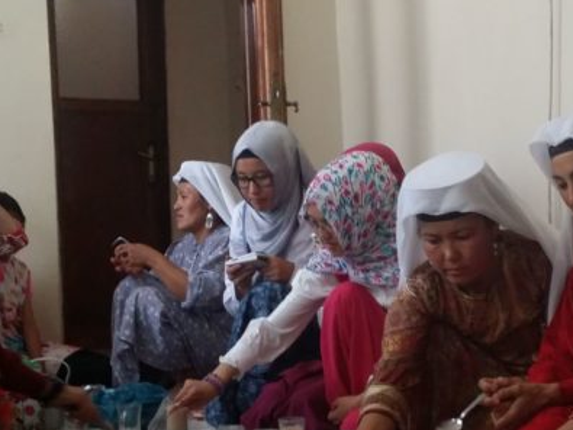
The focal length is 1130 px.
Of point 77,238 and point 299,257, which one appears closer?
point 299,257

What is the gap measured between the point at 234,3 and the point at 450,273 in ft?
17.7

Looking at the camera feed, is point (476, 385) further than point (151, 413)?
No

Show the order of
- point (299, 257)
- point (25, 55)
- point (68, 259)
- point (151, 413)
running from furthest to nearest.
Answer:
point (68, 259), point (25, 55), point (299, 257), point (151, 413)

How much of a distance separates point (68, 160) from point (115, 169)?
1.00 feet

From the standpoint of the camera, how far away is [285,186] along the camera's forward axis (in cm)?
461

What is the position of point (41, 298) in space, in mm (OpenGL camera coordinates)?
(-1234, -429, -5896)

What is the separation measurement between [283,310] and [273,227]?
74 cm

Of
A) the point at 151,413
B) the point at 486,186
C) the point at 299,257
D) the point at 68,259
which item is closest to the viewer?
the point at 486,186

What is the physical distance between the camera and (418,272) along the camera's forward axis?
3.08m

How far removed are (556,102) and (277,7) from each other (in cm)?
213

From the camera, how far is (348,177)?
3.81 meters

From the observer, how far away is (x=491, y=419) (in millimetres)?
2884

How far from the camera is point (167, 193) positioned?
7902mm

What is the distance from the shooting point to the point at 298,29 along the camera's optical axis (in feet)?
20.2

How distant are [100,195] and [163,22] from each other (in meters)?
1.26

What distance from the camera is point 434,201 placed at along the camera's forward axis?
2929 mm

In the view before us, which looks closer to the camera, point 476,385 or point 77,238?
point 476,385

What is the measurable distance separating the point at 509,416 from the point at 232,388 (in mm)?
1694

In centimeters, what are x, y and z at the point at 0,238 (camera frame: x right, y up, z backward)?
(-120, -11, -497)

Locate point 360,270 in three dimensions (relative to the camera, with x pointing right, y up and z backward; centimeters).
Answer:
(25, -19, -376)

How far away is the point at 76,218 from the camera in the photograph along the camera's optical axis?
778cm

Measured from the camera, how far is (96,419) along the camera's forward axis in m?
2.18
